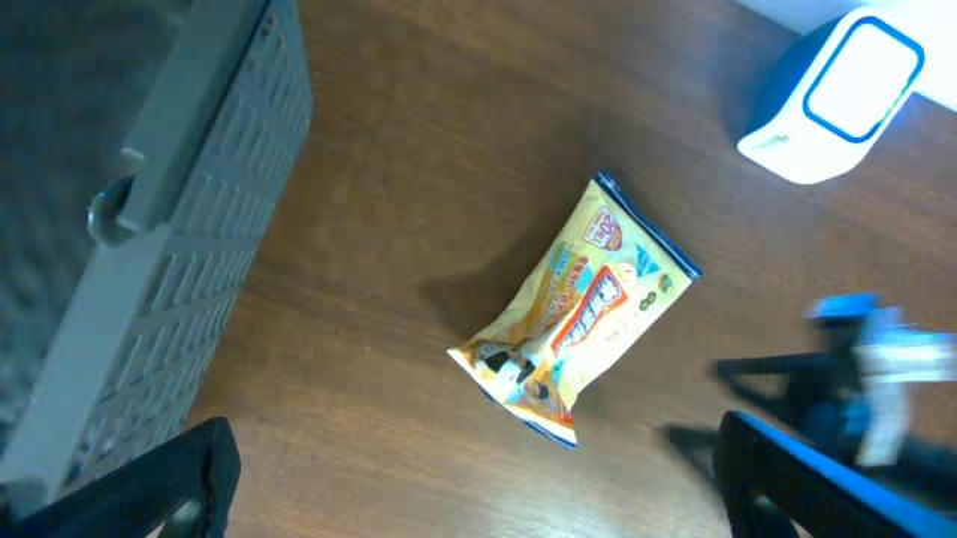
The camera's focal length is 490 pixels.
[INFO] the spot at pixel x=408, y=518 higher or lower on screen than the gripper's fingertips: lower
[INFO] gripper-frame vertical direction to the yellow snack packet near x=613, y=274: down
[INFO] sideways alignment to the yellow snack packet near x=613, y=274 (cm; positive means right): 11
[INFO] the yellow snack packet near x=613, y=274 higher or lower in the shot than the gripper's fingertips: higher
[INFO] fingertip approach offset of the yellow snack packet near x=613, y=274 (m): 0.30
